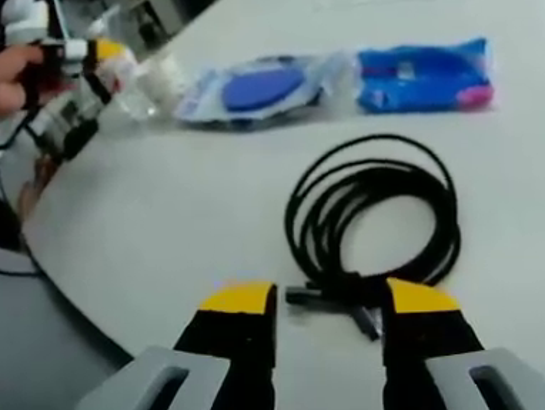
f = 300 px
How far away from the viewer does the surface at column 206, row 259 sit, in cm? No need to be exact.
approx. 23 centimeters
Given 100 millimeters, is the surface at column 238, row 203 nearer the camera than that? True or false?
false
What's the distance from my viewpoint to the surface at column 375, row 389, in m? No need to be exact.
approx. 0.14 meters
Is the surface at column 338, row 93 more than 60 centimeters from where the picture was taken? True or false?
false
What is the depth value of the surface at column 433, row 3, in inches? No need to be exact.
approx. 13 inches
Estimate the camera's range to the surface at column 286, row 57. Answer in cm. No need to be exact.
approx. 35 centimeters
